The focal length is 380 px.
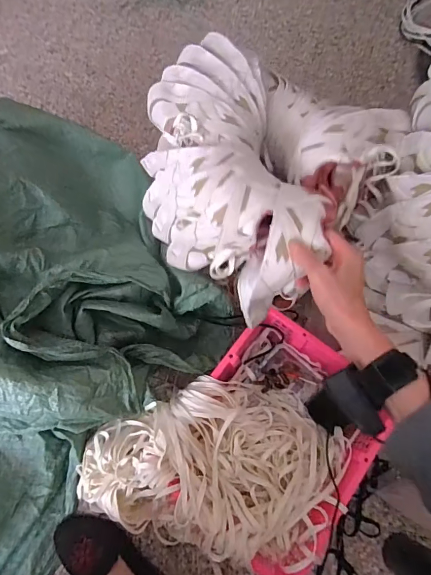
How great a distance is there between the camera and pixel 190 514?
54.8 cm

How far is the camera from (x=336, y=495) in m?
0.573

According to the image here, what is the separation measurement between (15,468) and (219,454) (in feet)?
1.162

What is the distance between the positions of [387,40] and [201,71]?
621mm

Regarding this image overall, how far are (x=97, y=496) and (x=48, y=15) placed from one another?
1137 millimetres

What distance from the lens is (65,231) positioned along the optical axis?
633 millimetres

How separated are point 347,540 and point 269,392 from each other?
0.264m

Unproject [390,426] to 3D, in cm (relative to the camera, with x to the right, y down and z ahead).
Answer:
(17.0, 13.6, 36.8)

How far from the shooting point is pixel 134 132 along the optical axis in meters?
0.898

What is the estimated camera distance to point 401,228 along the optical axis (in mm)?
480

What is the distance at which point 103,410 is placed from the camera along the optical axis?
52.7 cm

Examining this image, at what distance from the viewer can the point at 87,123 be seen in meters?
0.901

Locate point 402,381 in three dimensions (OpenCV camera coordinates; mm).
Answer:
(180, 90, 364)

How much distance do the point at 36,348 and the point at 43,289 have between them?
82 millimetres

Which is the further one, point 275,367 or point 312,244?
point 275,367

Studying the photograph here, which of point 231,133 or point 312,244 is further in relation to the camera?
point 231,133

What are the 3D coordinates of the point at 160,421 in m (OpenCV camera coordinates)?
(-0.086, 0.209, 0.590)

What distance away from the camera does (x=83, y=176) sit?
2.220 feet

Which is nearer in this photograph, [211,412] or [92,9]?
[211,412]

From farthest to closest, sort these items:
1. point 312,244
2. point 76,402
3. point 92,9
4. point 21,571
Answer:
point 92,9, point 21,571, point 76,402, point 312,244

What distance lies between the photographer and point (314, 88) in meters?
0.915

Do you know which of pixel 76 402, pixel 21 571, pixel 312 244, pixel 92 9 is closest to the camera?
pixel 312 244

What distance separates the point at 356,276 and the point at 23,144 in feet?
1.729
